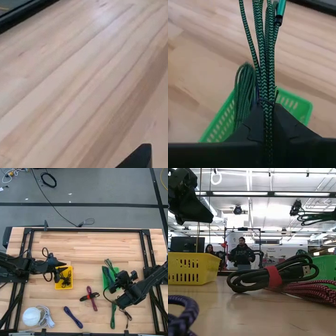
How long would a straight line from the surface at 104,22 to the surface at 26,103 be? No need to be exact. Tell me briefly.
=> About 0.23 m, straight-line.
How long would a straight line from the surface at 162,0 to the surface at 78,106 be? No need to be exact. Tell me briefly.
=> About 0.37 m, straight-line.
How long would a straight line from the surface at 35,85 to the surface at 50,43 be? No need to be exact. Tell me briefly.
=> About 0.10 m, straight-line.
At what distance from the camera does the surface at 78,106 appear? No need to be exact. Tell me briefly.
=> 0.35 m or so.
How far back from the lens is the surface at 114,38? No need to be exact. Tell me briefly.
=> Depth: 0.48 m.
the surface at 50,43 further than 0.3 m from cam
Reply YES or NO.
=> YES
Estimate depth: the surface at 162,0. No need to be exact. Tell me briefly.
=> Somewhere near 0.59 m.
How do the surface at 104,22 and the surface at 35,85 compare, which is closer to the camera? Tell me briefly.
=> The surface at 35,85, it seems.
